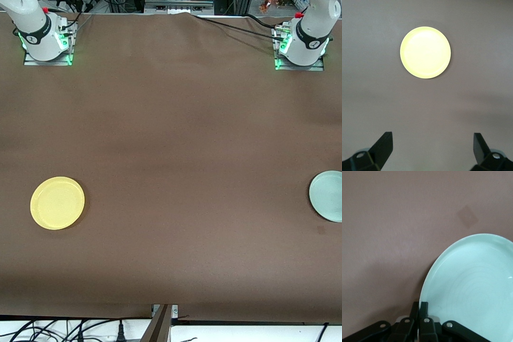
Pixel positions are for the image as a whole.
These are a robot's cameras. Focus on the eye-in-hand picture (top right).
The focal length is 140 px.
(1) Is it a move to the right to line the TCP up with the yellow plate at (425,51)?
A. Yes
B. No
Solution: B. No
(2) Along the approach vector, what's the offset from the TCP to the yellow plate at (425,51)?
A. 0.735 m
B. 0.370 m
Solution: B. 0.370 m
